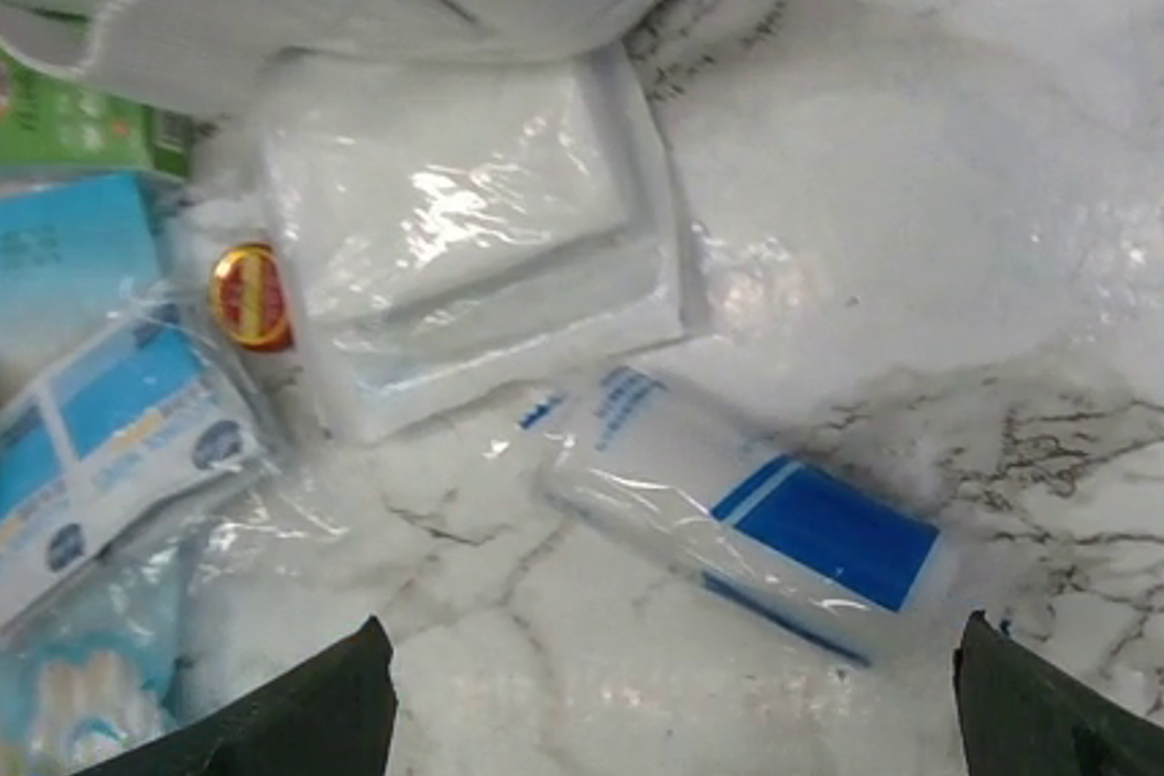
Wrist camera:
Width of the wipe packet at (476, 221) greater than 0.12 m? nope
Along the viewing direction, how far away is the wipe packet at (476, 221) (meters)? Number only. 0.225
